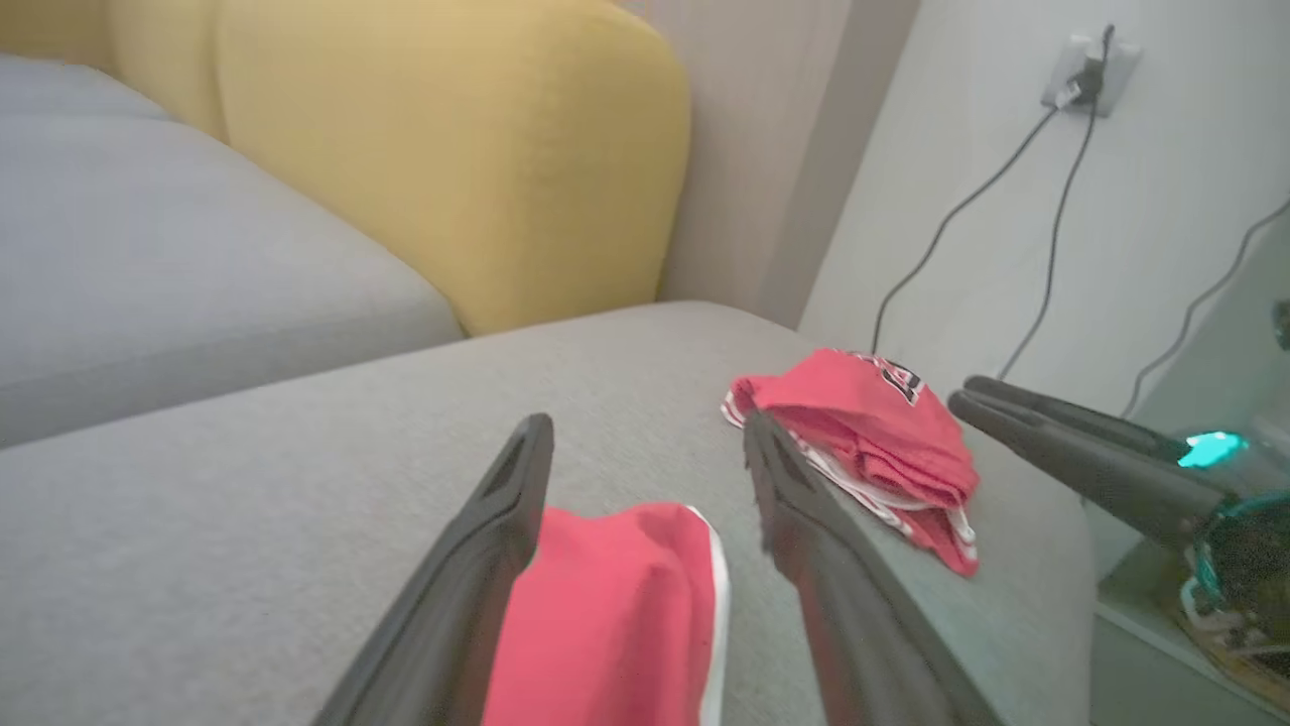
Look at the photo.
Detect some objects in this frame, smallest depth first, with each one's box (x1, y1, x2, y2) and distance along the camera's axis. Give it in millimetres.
- gray cushion: [0, 302, 1093, 726], 201 mm
- red cloth: [725, 349, 979, 577], 315 mm
- yellow cushion: [217, 0, 689, 335], 539 mm
- white wall socket: [1041, 35, 1142, 117], 590 mm
- black power plug: [1067, 25, 1115, 106], 613 mm
- yellow cushion: [108, 0, 226, 140], 1216 mm

